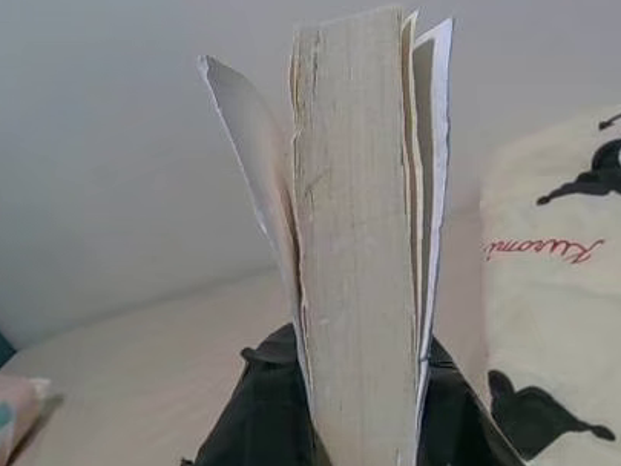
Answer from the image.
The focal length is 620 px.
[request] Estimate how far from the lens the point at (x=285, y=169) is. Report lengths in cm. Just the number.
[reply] 11.6
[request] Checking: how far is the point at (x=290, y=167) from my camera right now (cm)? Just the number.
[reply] 11.0
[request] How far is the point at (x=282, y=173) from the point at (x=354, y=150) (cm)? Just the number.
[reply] 1.4
